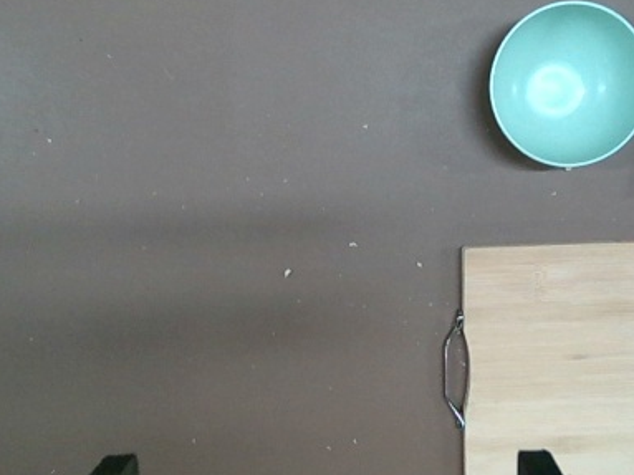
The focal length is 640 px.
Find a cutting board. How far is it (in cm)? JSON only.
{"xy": [595, 368], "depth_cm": 59.5}
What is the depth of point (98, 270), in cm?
59.4
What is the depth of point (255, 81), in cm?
56.9
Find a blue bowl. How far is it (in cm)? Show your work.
Position in the image: (573, 68)
Endpoints: (571, 0), (571, 166)
Size in the image = 166 - 0 = 166 px
True size ~ 13.6 cm
Depth = focal length * true size / size in the image = 640 * 13.6 / 166 = 52.4 cm
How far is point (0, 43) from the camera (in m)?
0.564
